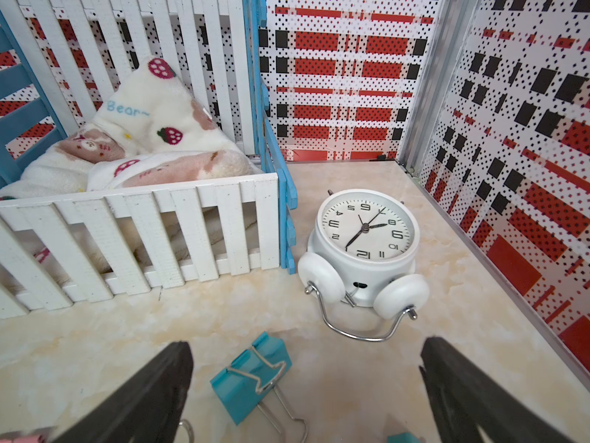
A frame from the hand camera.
In the gripper's forward direction, the gap from the tips to the teal binder clip at pixel (250,377) measures 1.6 inches.
In the gripper's forward direction, the gap from the tips to the white alarm clock at pixel (356,263) measures 4.5 inches.
To face the teal binder clip at pixel (250,377) head-on, the arm should shift in its camera frame down.
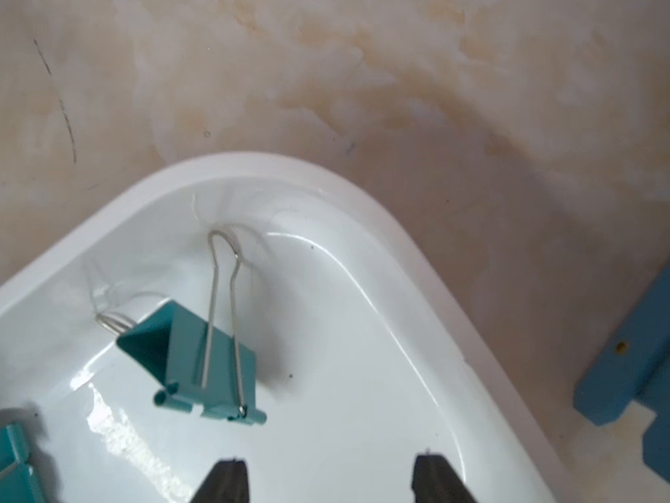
In the gripper's forward direction, the gap from the tips to the teal binder clip at pixel (191,356) measures 1.4 inches.
